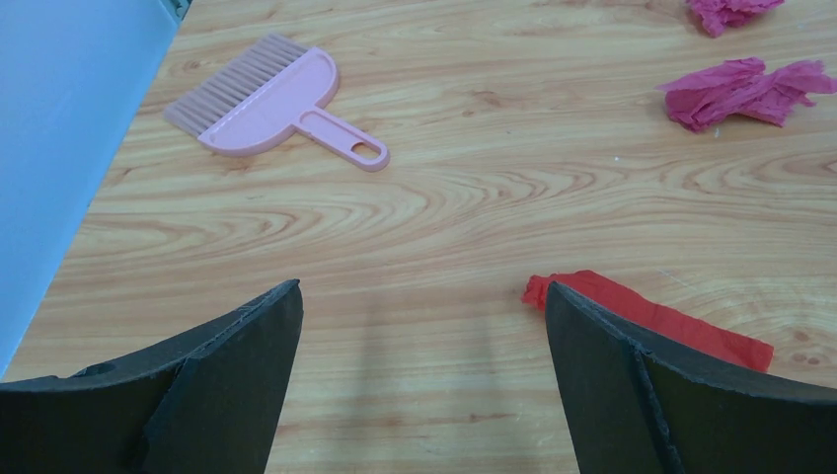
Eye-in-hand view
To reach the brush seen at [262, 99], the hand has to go left.
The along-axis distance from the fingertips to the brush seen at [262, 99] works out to 20.8 centimetres.
